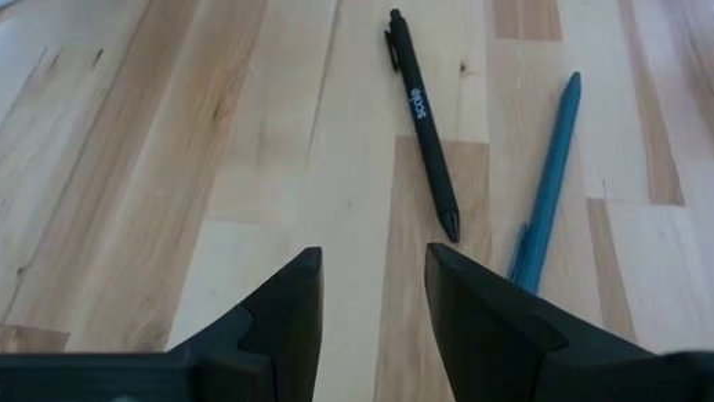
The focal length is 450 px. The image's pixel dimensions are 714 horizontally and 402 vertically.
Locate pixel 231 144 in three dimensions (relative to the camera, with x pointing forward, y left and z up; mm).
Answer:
(232, 67, 30)

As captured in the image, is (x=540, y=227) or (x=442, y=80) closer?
(x=540, y=227)

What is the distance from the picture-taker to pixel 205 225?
211 millimetres

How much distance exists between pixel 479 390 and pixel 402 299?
0.118m

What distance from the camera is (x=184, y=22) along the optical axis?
0.273m

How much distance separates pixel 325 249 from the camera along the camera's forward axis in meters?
0.206

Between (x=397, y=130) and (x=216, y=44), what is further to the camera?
(x=216, y=44)

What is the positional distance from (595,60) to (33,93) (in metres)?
0.325

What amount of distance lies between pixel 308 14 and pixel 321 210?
0.446ft

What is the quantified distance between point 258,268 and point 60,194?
0.375 ft

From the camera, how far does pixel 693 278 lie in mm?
200

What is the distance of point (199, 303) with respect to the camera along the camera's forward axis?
19.5 centimetres

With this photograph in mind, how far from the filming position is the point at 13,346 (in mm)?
186

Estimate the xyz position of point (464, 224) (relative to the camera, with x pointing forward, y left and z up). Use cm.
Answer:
(21.1, -5.0, -1.1)

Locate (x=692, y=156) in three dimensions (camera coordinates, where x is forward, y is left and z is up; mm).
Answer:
(226, -164, 22)

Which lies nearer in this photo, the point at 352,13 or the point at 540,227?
the point at 540,227

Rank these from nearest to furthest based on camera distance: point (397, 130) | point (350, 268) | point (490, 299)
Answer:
point (490, 299)
point (350, 268)
point (397, 130)

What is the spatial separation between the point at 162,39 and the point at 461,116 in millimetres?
187

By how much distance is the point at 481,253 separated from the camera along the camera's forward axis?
0.673 feet

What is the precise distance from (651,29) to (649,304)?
167mm

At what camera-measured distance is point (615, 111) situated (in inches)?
9.43

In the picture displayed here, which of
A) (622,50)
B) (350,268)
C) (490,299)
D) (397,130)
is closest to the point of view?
(490,299)

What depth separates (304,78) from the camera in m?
0.252
